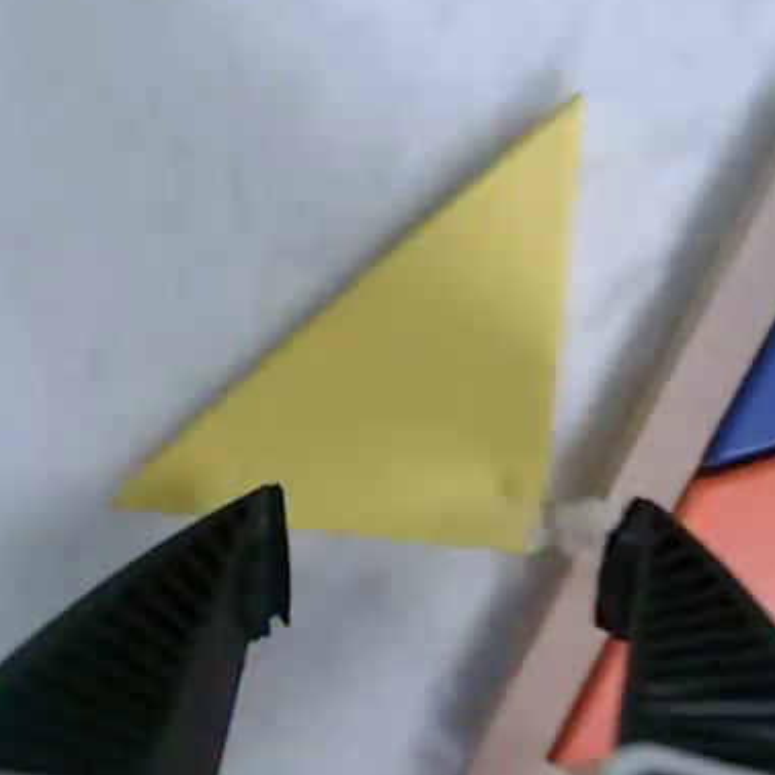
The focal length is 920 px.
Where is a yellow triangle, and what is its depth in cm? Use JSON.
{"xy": [400, 415], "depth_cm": 14.6}
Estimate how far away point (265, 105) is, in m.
0.140
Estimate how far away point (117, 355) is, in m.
0.151
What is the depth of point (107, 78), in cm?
14.3
